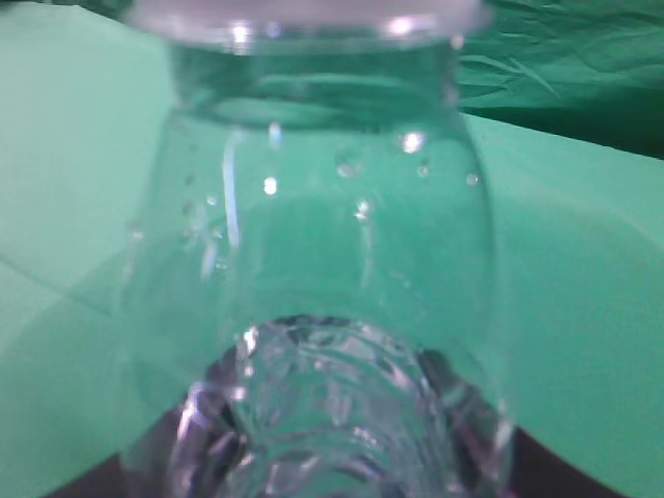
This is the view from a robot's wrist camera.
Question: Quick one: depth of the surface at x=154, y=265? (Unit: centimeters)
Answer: 27.1 cm

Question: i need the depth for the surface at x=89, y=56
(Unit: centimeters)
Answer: 53.6 cm

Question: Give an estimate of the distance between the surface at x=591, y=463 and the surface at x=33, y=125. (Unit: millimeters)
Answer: 424 mm

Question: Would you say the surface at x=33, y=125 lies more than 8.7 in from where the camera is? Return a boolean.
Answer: true

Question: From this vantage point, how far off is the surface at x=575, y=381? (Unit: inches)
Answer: 8.6 in

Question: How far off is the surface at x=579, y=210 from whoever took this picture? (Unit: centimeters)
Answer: 32.9 cm

